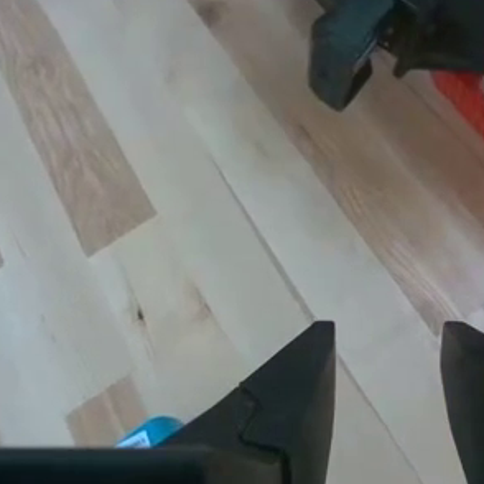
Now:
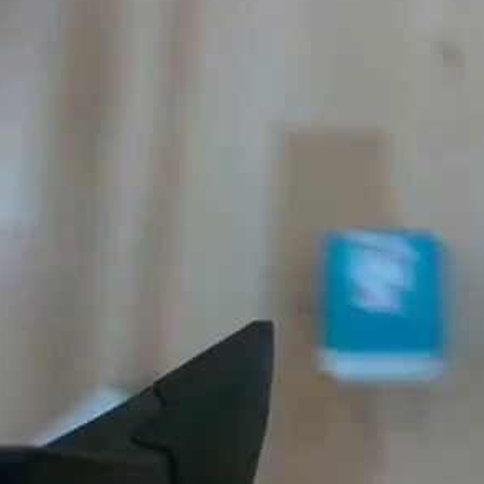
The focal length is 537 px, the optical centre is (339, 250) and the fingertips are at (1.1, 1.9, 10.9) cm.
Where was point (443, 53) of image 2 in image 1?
[137, 313]
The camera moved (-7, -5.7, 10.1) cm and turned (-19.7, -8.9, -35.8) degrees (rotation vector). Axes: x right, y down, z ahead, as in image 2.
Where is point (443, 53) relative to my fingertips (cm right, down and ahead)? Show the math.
In image 1: (137, 313)
Lens distortion: small
Corrected for the turn = (137, 313) rotated by (19.7, 8.9, 35.8) degrees = (273, 31)
Parallax in x = 273 − 443 = -170 px
Pixels from centre = 273 − 339 = -66 px
Depth = (focal length × move right − pixels from centre × move ahead) ÷ parallax = (537 × (-7) − (-66) × 10.1) ÷ (-170) = (-3759 − (-666.6)) ÷ (-170) = -3092.4 ÷ (-170) = 18.2 cm
Right of the camera = (x − centre x) × depth ÷ focal length = (443 − 339) × 18.2 ÷ 537 = 3.5 cm
Down from the camera = (y − centre y) × depth ÷ focal length = (53 − 250) × 18.2 ÷ 537 = -6.7 cm
From the fingertips = (right, down, depth) − fingertips = (3.5, -6.7, 18.2) − (1.1, 1.9, 10.9) = (2.4, -8.6, 7.3) cm
Is that point where the fingertips would close? no
